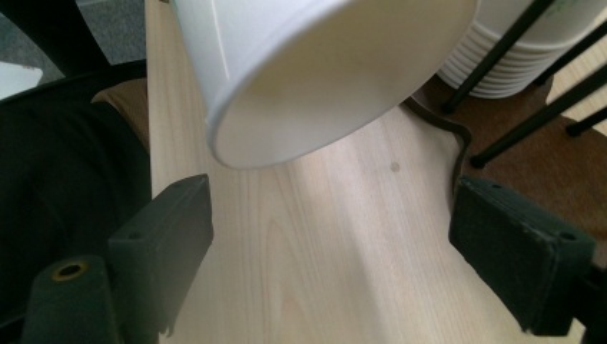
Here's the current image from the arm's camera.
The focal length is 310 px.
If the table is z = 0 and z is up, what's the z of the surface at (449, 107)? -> The surface at (449, 107) is 1.6 centimetres above the table.
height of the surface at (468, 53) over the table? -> Relative to the table, the height of the surface at (468, 53) is 4.1 centimetres.
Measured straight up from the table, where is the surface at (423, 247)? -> Measured up from the table, the surface at (423, 247) is at 0.0 centimetres.
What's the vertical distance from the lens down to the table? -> The camera is 18.2 centimetres above the table.
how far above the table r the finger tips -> The tool tip's height over the table is 7.3 centimetres.
